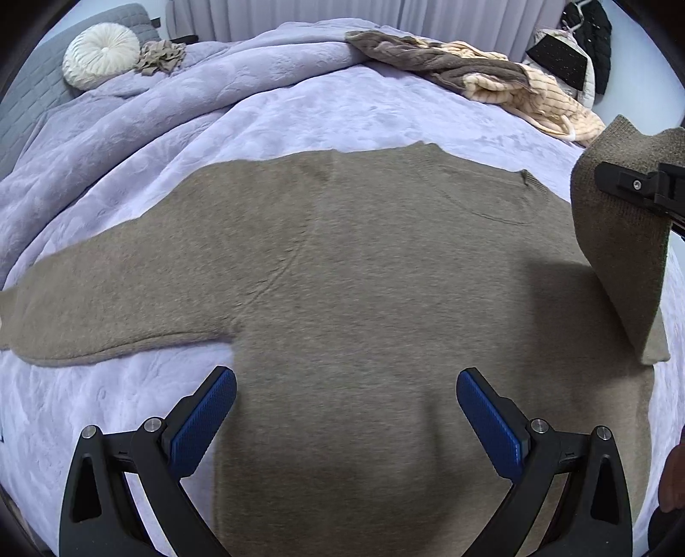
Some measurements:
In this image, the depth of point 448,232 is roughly 7.5 inches.
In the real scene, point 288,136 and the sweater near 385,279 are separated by 7.6 inches, point to point.
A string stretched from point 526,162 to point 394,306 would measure 11.6 inches.
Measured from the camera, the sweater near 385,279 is 6.6 inches away.
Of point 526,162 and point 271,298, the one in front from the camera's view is point 271,298.
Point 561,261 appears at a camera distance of 7.4 inches.
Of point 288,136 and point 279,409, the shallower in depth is point 279,409.
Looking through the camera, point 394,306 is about 6.3 inches away.
